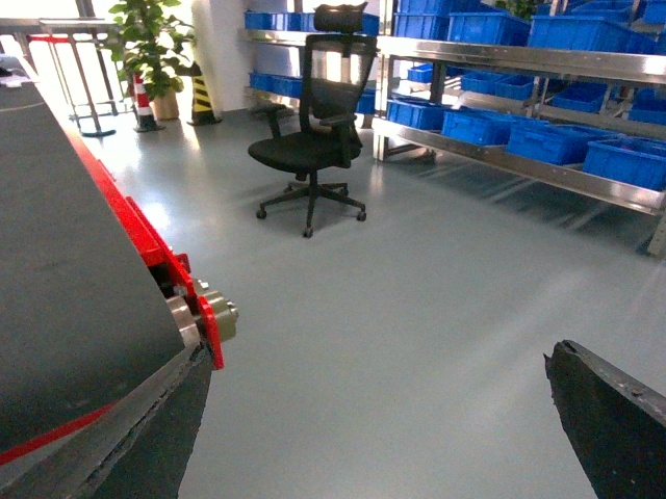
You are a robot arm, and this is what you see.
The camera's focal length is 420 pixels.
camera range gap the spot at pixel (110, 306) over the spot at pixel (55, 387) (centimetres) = 7.2
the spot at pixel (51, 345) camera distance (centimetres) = 41.2
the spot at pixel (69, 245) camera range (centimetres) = 58.4
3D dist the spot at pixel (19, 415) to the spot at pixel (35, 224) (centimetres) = 37.3
